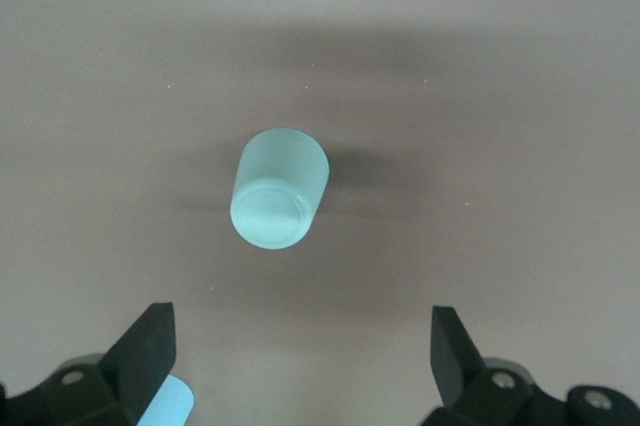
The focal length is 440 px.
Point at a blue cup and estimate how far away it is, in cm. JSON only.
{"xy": [283, 169], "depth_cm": 30.9}
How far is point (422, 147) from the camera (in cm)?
36.5
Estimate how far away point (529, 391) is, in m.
0.102
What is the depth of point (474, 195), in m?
0.381
